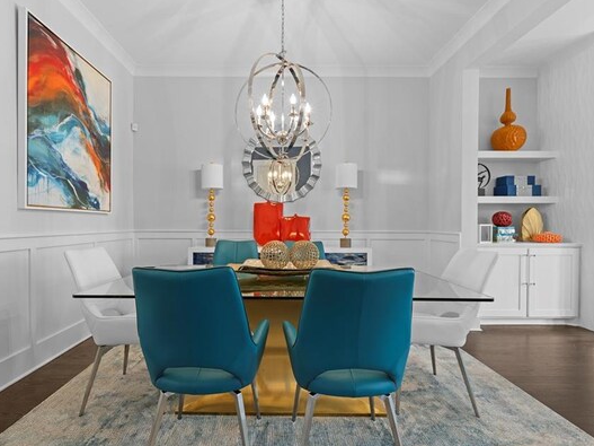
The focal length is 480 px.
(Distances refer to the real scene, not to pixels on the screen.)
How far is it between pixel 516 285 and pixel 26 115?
460 cm

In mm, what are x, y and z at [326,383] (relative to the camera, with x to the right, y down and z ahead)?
(113, 620, 1880)

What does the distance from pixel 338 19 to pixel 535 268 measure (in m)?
3.10

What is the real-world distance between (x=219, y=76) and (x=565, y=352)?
14.5 feet

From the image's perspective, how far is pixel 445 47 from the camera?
16.6 ft

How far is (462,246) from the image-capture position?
15.8 ft

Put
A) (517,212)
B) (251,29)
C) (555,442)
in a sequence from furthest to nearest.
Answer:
1. (517,212)
2. (251,29)
3. (555,442)

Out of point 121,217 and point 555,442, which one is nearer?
point 555,442

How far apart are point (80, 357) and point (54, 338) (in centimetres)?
24

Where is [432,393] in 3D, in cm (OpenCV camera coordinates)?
(82, 103, 296)

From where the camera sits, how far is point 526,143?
560 cm

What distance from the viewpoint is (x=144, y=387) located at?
296 cm

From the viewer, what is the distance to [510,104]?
17.4 feet

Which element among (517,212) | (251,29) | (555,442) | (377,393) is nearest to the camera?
(377,393)

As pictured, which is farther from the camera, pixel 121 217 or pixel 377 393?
pixel 121 217

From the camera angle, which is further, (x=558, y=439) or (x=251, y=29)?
(x=251, y=29)

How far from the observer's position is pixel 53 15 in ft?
11.7

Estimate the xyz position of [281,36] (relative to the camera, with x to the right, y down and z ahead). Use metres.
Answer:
(-0.15, -1.78, 4.66)

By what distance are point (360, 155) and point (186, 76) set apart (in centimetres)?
223

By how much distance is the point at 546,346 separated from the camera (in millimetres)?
4190

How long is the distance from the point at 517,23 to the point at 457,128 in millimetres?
1358

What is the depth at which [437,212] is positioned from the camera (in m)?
5.46

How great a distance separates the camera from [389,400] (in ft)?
6.30
